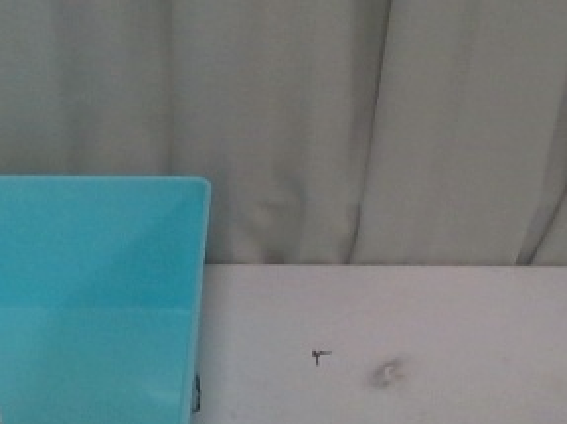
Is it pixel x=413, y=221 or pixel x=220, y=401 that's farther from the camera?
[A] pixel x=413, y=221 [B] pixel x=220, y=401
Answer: [A]
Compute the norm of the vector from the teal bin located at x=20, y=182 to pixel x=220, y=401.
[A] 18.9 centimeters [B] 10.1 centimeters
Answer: [A]
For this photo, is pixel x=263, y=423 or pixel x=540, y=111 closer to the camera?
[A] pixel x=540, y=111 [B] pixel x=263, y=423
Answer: [B]
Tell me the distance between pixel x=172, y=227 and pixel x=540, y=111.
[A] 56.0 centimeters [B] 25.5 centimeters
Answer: [B]
